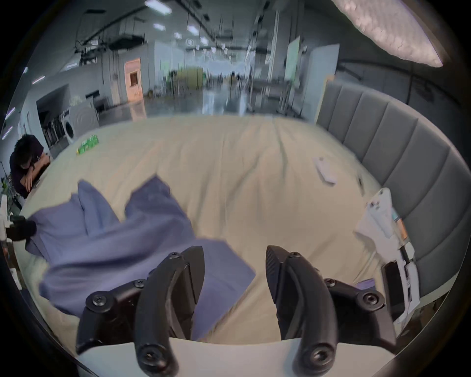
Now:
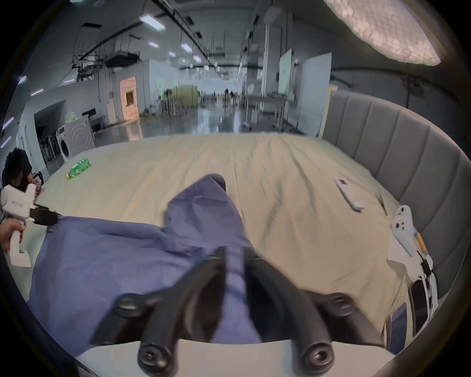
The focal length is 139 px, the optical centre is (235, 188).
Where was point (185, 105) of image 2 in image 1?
[190, 86]
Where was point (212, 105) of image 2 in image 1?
[218, 87]
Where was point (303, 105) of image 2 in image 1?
[307, 92]
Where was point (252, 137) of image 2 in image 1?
[246, 119]
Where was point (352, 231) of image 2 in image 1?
[317, 200]
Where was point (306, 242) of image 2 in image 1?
[267, 200]
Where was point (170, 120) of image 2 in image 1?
[174, 101]
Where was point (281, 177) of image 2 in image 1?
[261, 152]
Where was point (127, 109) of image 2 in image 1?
[131, 90]
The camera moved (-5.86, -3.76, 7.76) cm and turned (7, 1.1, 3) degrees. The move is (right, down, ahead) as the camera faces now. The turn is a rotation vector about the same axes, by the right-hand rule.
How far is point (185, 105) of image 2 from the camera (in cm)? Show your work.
Same point in image 1: (190, 86)
Lens distortion: too large to triangulate
Estimated depth ≈ 530.4 cm
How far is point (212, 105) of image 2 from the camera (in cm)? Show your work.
Same point in image 1: (218, 87)
Lens distortion: too large to triangulate
Estimated depth ≈ 562.8 cm
